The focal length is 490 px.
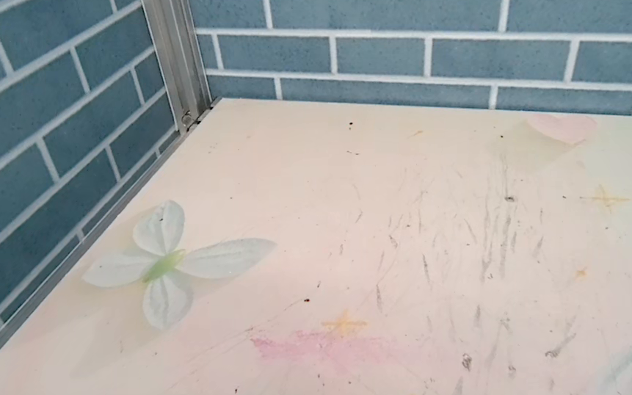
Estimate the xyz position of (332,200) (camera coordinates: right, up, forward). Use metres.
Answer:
(0.012, -0.004, 0.357)

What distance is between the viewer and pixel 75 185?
0.414 meters

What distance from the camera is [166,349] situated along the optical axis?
267mm

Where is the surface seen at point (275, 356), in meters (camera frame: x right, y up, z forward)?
(-0.021, -0.078, 0.256)

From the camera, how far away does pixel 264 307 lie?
28.4 cm

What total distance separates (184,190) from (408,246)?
179 millimetres

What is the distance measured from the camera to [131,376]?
25.7cm

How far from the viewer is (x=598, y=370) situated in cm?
23.0

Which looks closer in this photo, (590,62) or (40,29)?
(40,29)

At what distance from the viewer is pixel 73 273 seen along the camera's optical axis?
12.68 inches

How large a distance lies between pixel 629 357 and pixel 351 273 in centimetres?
14.9

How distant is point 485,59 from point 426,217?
200 millimetres

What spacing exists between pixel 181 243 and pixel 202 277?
0.125 feet

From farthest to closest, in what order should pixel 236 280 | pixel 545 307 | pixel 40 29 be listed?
1. pixel 40 29
2. pixel 236 280
3. pixel 545 307

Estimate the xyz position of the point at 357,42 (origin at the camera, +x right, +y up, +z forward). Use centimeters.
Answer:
(4.1, 13.8, 48.4)

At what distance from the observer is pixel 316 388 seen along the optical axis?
239mm

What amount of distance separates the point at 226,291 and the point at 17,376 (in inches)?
4.49

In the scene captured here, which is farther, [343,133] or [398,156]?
[343,133]

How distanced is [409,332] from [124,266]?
7.33 inches

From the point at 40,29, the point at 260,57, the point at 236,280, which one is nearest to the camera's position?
the point at 236,280

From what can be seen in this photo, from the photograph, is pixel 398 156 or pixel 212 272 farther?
pixel 398 156

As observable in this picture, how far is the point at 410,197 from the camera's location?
34.9 centimetres

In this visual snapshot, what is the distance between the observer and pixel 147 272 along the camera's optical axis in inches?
12.49
